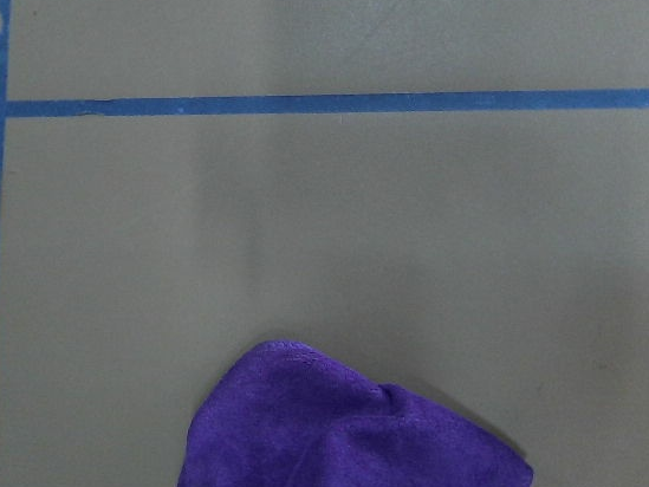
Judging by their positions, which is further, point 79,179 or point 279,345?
point 79,179

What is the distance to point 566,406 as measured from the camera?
0.935 ft

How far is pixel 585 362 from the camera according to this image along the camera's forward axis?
28.5cm

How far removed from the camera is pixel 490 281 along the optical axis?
0.952 ft

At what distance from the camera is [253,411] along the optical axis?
0.293 meters

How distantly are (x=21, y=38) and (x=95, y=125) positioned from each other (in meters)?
0.072

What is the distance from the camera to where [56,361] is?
12.29 inches

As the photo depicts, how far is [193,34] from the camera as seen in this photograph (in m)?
0.310

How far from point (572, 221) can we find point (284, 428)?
187mm

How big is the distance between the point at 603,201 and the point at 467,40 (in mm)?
111

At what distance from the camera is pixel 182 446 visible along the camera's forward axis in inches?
11.99

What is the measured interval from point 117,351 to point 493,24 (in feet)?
0.902

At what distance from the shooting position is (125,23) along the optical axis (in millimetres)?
314

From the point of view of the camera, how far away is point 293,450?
28.9cm

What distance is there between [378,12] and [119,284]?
0.210 m

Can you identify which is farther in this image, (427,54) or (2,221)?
(2,221)

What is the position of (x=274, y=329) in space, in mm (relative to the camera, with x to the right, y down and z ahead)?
(-27, 47, 301)

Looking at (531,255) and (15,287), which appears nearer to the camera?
(531,255)

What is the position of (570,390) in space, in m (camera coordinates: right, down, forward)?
(0.126, 0.076, 0.285)

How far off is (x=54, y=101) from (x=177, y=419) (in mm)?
197

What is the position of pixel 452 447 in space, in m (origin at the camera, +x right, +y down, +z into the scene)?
(0.063, 0.102, 0.275)
